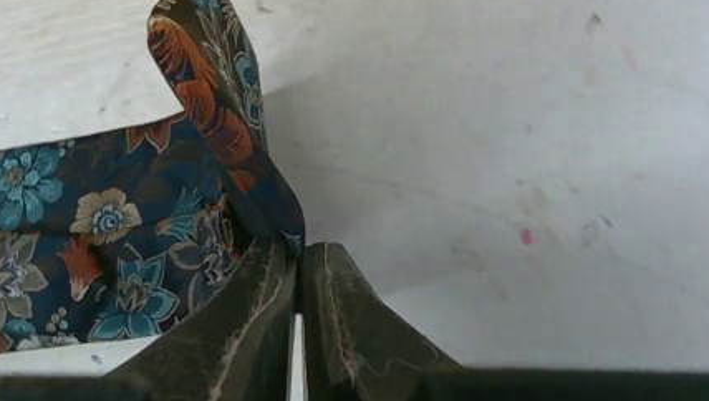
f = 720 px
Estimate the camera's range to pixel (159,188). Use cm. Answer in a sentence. It's 23.3 cm away.
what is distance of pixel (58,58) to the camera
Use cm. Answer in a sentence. The camera is 24.3 cm from pixel (58,58).
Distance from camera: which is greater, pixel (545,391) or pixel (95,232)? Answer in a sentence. The more distant is pixel (95,232).
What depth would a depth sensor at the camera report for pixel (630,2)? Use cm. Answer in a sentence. I'd estimate 24.1 cm.
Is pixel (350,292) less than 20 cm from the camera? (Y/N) Y
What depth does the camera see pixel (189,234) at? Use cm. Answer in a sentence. The camera is 23.1 cm from pixel (189,234).
